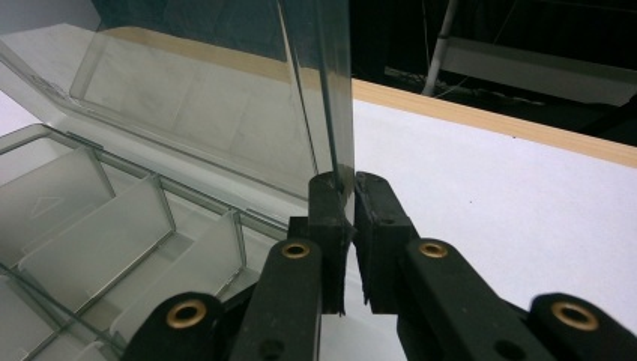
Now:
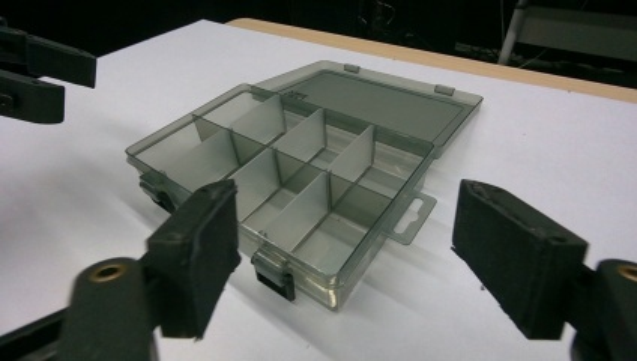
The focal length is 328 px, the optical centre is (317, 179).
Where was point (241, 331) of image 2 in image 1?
out of view
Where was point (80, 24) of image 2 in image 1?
out of view
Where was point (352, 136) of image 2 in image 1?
[208, 219]
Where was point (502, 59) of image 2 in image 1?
[428, 85]
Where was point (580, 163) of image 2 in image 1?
[548, 250]
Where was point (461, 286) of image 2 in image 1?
out of view
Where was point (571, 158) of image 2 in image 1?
[535, 242]
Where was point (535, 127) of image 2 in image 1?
[482, 189]
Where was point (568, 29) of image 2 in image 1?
[485, 60]
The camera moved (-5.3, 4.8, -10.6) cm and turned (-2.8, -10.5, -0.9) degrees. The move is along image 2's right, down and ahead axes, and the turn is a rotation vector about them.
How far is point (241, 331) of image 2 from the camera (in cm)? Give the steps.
In image 1: out of view, so can't triangulate
Depth by eye ≈ 18.3 cm
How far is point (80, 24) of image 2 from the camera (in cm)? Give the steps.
In image 1: out of view, so can't triangulate
Depth by eye ≈ 91.7 cm
